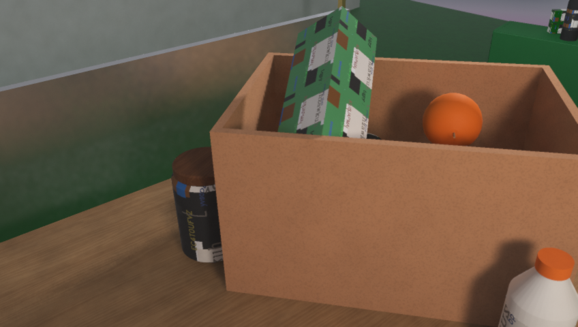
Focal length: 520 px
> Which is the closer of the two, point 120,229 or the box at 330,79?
box at 330,79
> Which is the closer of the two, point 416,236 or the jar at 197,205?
point 416,236
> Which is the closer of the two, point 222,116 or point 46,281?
point 222,116
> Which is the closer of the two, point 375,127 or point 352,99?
point 352,99
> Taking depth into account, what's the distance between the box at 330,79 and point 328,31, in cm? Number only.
8.0
